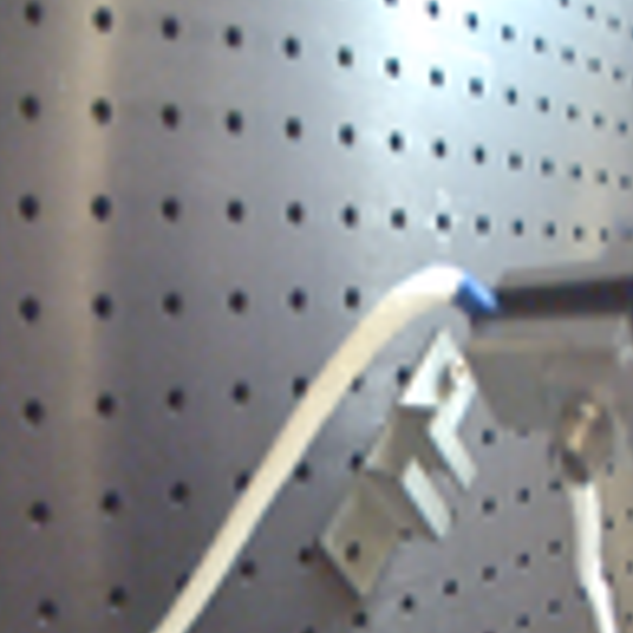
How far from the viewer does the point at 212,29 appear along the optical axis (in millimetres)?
244

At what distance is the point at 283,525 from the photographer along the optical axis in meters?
0.255

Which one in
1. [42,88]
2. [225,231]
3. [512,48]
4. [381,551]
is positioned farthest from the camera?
[512,48]

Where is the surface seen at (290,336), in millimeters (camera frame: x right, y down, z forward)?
(-10, 6, 259)

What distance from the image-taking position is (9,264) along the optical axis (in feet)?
0.675

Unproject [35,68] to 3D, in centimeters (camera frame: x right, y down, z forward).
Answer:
(-9.3, -6.2, 21.0)

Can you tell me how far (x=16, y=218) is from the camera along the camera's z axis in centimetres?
20.7

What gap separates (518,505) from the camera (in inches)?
12.72

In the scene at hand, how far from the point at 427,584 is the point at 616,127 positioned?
234 mm

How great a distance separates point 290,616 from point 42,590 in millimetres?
96

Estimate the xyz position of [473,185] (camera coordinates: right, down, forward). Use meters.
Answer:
(0.072, -0.046, 0.311)

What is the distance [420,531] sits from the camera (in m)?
0.267

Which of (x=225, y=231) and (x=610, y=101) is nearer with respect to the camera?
(x=225, y=231)

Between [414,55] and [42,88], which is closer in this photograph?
[42,88]

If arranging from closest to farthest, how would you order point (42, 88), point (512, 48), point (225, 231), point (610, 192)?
point (42, 88) → point (225, 231) → point (512, 48) → point (610, 192)

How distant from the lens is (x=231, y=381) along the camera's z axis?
24.6 cm

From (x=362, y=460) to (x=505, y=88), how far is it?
0.158 metres

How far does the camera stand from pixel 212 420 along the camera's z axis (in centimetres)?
24.1

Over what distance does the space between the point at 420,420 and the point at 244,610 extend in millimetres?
88

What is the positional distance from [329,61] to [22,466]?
0.539 ft

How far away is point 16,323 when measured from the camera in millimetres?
206

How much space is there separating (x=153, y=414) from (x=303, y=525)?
69 mm

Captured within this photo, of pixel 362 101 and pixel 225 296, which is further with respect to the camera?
pixel 362 101
